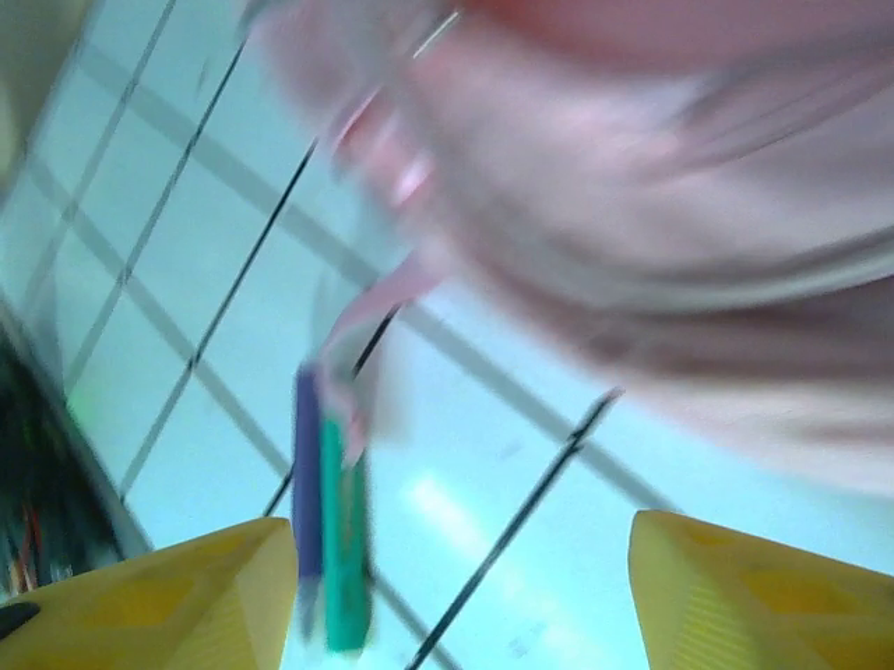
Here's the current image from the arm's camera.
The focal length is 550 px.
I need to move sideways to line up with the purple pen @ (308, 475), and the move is 2.5 inches to the left.
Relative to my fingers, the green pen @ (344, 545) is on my left.
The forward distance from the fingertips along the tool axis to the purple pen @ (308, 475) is 4.9 inches.
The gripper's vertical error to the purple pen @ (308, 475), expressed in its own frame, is 3.6 inches down.
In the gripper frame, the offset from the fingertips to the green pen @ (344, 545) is 1.8 inches to the left, 4.3 inches down and 4.0 inches forward.
